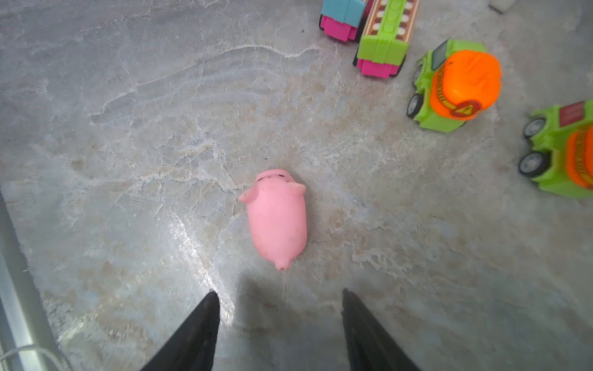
(1) If the pink pig and the green car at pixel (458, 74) swapped places, would the pink pig end up farther right in the picture?
Solution: yes
(2) Mirror the photo across its vertical centre line. From the pink pig, which way is the green car now, right or left?
Solution: left
